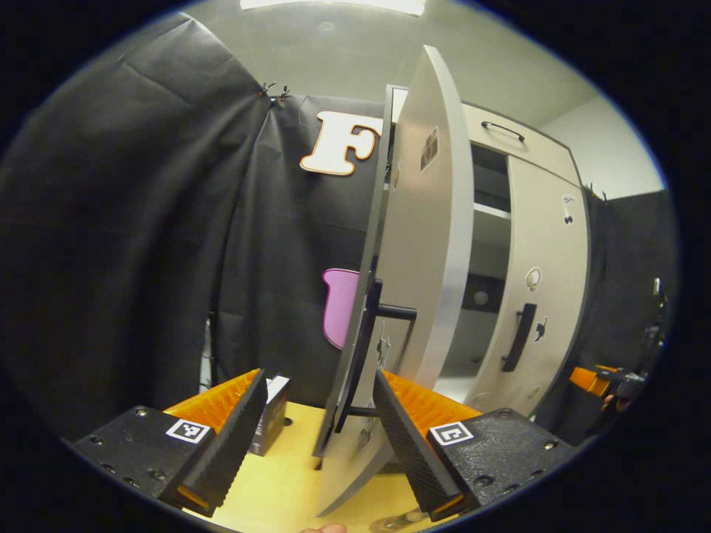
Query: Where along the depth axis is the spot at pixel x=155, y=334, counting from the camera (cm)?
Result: Approximately 40.4cm.
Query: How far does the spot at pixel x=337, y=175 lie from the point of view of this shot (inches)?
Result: Around 26.4in.
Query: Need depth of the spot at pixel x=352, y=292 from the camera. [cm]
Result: Maybe 68.5cm.
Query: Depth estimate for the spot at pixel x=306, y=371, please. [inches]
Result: Roughly 27.3in from the viewpoint.
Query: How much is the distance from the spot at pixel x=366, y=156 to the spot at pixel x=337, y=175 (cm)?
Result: It's about 11.4cm.
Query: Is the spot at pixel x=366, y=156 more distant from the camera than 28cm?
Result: yes
